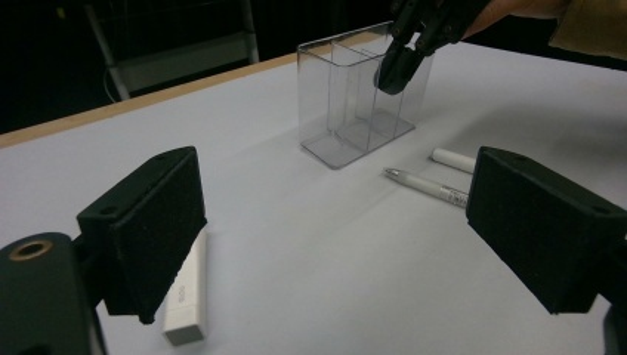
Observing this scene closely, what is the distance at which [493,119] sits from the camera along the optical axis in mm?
375

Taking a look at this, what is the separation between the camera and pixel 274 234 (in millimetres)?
247

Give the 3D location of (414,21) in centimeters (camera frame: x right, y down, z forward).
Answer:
(8.7, -13.4, 27.4)

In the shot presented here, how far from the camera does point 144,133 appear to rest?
385mm

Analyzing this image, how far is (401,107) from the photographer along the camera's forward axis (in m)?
0.33

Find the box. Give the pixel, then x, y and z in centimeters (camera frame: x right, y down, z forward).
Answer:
(348,104), at (3.0, -6.3, 27.5)

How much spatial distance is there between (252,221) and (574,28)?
328mm

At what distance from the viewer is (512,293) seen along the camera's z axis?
0.20 m

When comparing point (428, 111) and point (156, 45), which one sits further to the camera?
point (156, 45)

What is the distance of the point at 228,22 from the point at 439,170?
2.12 meters

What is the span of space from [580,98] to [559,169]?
0.610ft

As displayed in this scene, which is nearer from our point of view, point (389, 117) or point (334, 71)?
point (334, 71)

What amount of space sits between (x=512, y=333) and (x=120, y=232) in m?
0.20

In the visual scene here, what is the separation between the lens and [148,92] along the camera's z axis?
170.4 cm

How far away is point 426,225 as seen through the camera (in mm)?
248

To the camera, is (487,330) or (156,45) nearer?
(487,330)

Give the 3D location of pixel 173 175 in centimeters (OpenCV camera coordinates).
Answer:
(-3.6, -0.1, 8.1)

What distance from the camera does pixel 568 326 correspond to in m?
0.18
